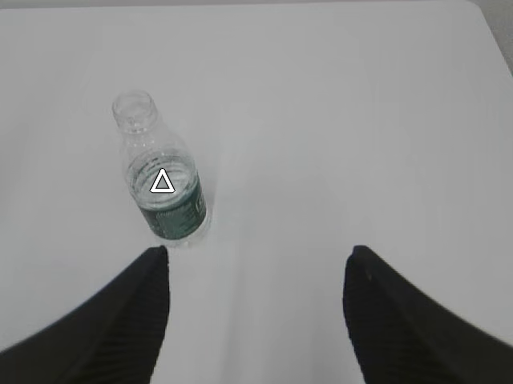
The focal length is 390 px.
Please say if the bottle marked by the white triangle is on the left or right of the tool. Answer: Left.
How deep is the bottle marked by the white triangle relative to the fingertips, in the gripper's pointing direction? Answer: About 194 mm.
